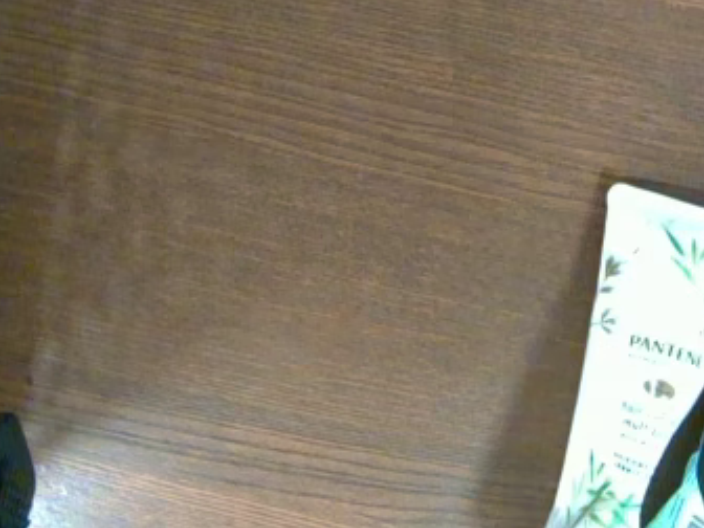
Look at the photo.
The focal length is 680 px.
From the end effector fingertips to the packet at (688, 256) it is 245 millimeters.
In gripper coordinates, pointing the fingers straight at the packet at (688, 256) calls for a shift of 139 millimeters to the right and 78 millimeters down.
